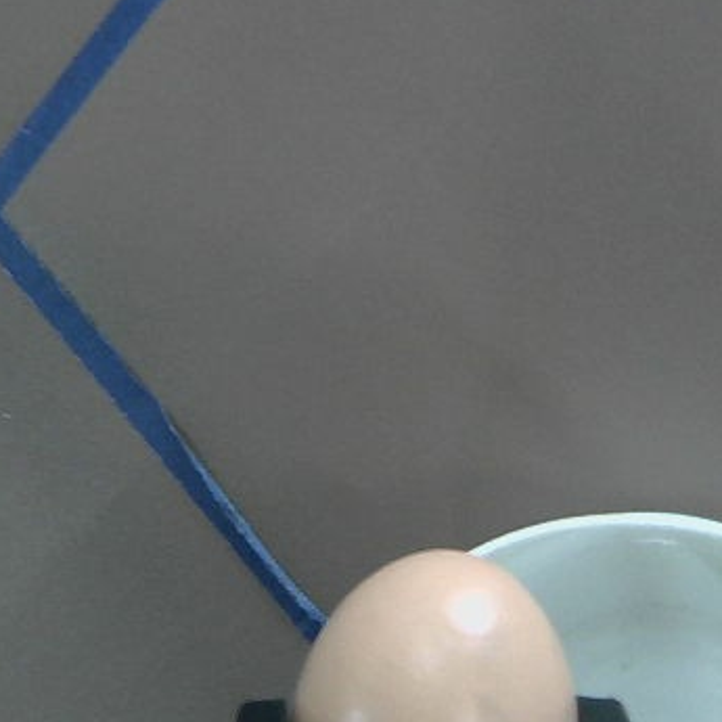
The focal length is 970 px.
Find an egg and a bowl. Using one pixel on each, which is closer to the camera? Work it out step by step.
Egg: at (438, 641), depth: about 14.8 cm
Bowl: at (693, 620), depth: about 20.2 cm
Depths: 14.8 < 20.2
Answer: egg
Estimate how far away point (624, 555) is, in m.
0.200
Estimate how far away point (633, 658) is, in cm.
20.6
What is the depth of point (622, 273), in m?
0.210
